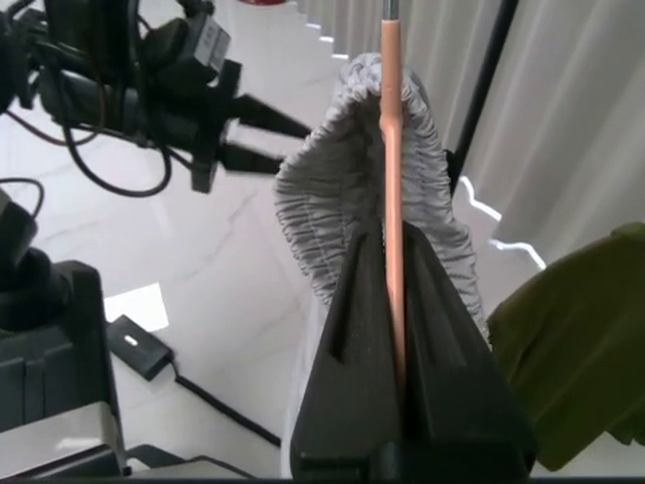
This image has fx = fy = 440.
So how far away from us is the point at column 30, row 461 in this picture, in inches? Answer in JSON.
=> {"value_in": 17.5}
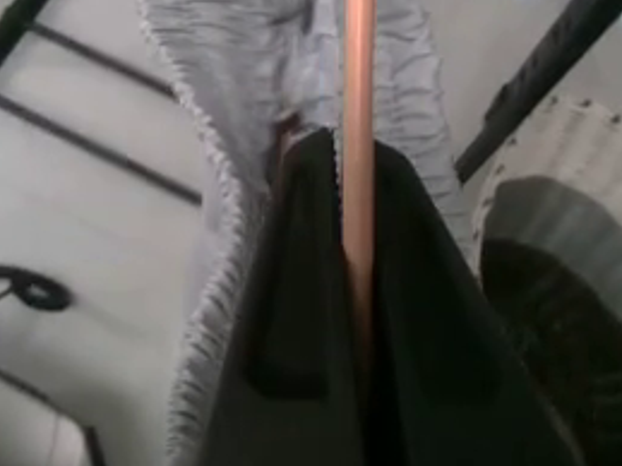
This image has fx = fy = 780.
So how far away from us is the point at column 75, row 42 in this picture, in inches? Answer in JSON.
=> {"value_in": 49.8}
